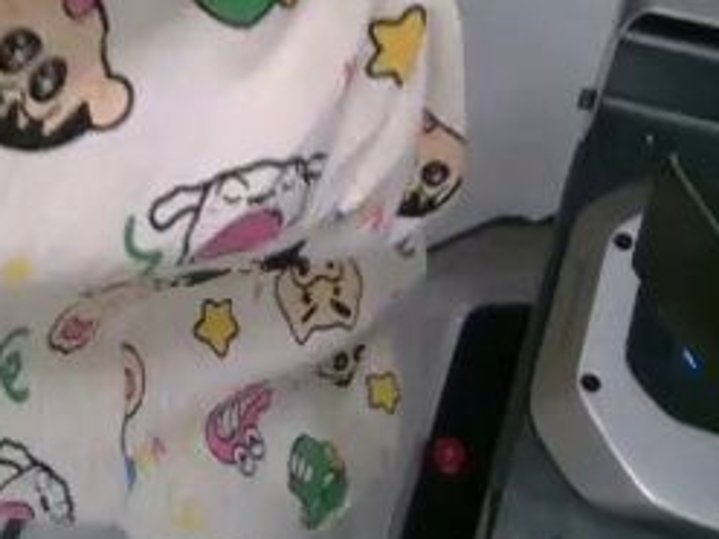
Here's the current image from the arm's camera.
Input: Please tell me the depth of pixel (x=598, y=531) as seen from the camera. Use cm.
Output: It's 38.0 cm away.
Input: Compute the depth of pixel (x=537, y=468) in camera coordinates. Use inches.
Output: 15.3 in.
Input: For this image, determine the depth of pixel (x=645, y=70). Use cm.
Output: Close to 43.6 cm.
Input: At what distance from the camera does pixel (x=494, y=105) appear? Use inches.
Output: Approximately 47.9 in.
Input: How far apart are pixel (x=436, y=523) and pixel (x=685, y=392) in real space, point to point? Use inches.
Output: Looks like 17.4 in.
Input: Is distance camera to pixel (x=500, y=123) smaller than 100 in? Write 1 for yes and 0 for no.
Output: 1
